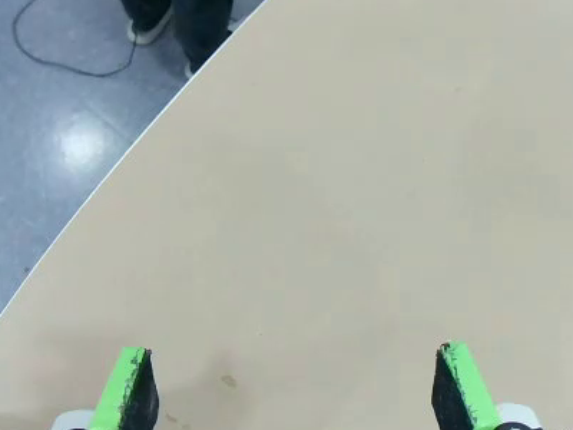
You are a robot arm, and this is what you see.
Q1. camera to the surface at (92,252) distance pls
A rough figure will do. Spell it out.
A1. forty-one centimetres

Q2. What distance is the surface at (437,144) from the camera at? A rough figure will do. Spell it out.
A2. forty-seven centimetres

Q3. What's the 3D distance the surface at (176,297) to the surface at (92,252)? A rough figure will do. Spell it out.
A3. eight centimetres

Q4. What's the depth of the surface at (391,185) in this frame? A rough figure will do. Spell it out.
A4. forty-six centimetres

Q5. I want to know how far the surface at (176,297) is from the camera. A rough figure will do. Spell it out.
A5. forty-two centimetres

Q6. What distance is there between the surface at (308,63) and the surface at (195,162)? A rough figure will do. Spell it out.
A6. fourteen centimetres

